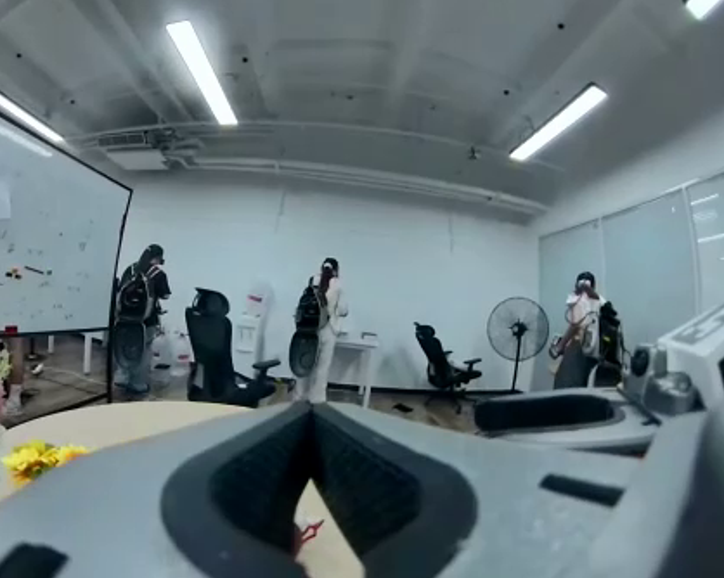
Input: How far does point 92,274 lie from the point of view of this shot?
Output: The distance between the lens and point 92,274 is 0.95 m.
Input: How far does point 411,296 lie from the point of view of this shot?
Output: The distance between the lens and point 411,296 is 3.53 m.
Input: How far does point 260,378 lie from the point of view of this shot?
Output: The distance between the lens and point 260,378 is 1.67 m.
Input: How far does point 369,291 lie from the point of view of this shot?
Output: The distance between the lens and point 369,291 is 3.44 m.
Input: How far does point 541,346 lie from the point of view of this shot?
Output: The distance between the lens and point 541,346 is 3.00 m.
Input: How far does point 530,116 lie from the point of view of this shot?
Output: The distance between the lens and point 530,116 is 2.83 m.
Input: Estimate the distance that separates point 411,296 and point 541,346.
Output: The direct distance between point 411,296 and point 541,346 works out to 1.76 m.
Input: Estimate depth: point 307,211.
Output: The depth of point 307,211 is 3.38 m.
